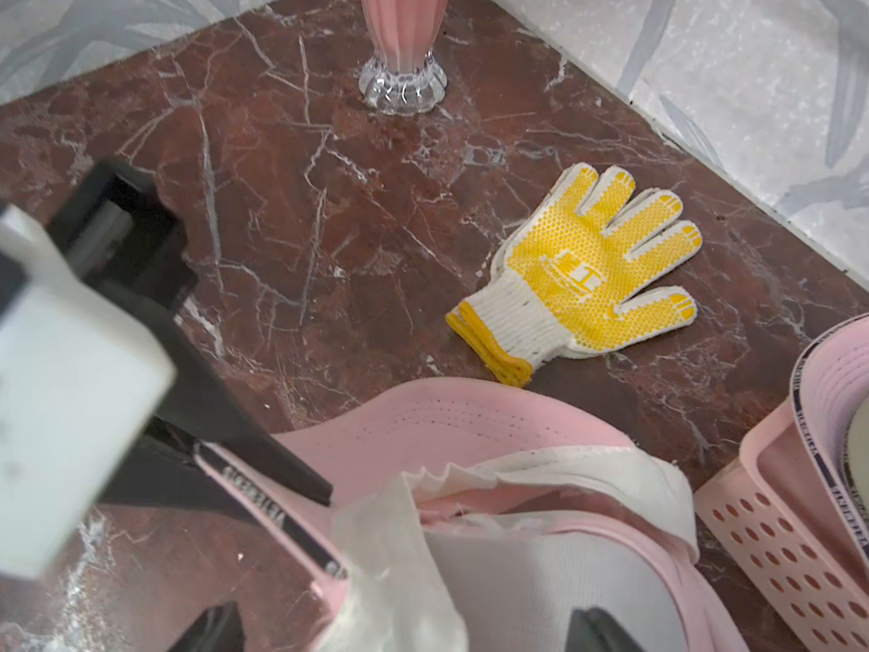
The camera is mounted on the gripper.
(1) Please say if the pink basket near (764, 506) is on the left or right of the tool.
Solution: From what I can see, right.
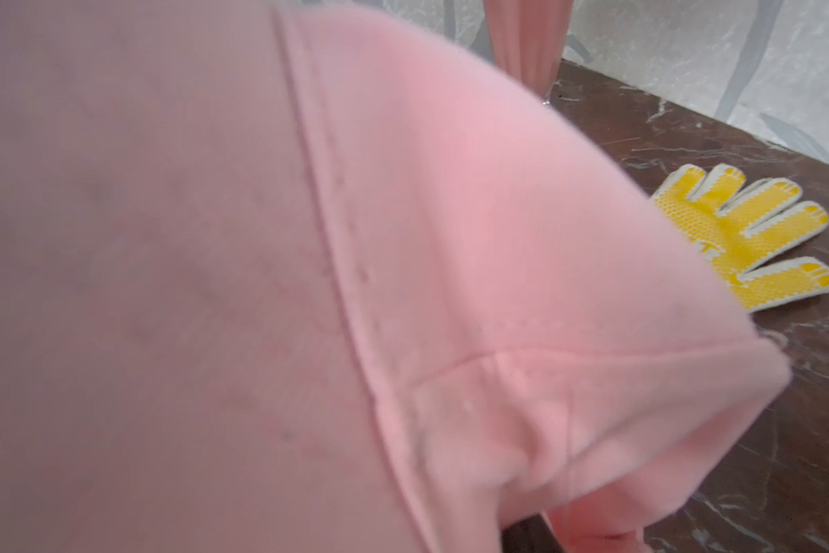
(2) Please say if the yellow glove is on the left or right of the tool.
Solution: From what I can see, right.
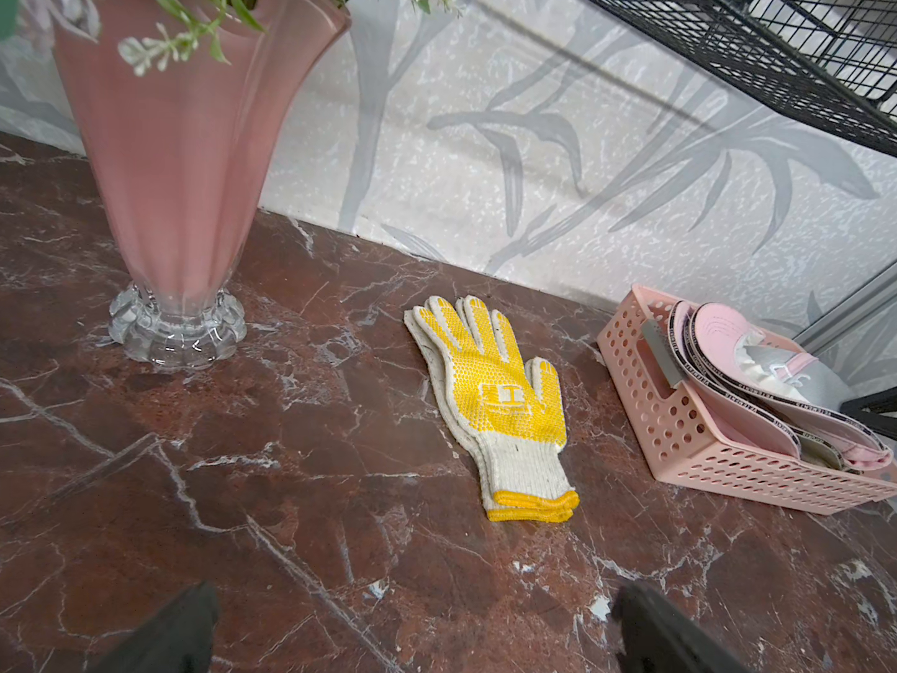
(3) Please say if the yellow glove near (501, 394) is on the left or right of the tool.
Solution: From what I can see, right.
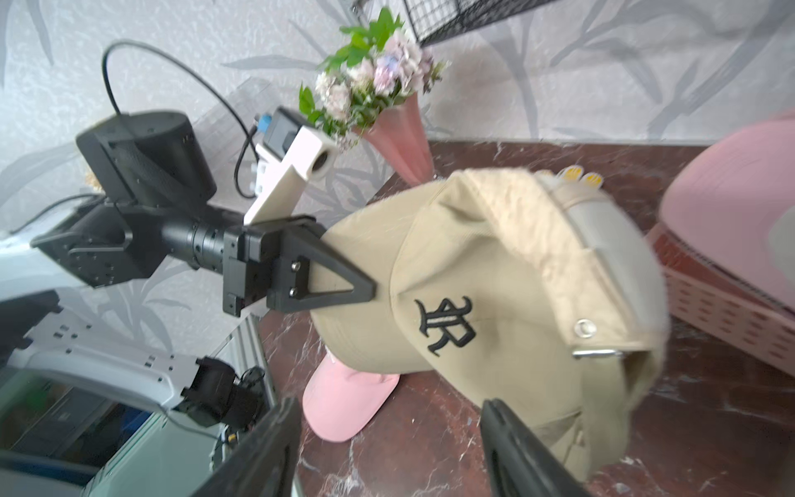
(4) Please say if the pink baseball cap near (346, 394) is on the left or right of the tool.
Solution: From what I can see, left.
